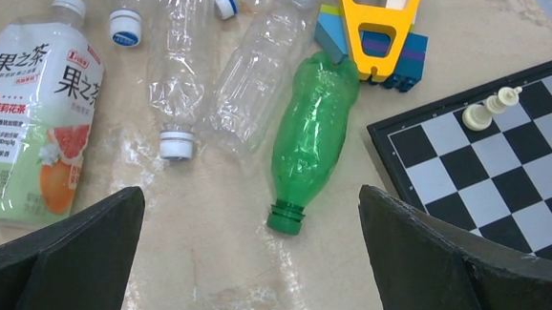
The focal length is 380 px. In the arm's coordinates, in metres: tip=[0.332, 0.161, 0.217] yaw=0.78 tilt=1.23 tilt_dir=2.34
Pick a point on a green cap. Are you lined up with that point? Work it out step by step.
Green cap: at (286, 219)
Going straight down, the gripper lands at: (245, 247)
Offset right in the image ≈ 0.035 m
Offset up in the image ≈ 0.021 m
Image right, in the arm's axes = (cos(yaw), sin(yaw)) = (cos(0.78), sin(0.78)) = (0.711, 0.703)
Image up, in the arm's axes = (-sin(yaw), cos(yaw)) = (-0.703, 0.711)
Move = offset right × image right + offset up × image up = 0.035 × (0.711, 0.703) + 0.021 × (-0.703, 0.711) = (0.010, 0.040) m
New position = tip + move = (0.332, 0.161) + (0.010, 0.040) = (0.342, 0.201) m
Distance to move = √(0.010² + 0.040²) = 0.041 m
Lined up (within 0.02 m)? 0.041 ≥ 0.02, so no
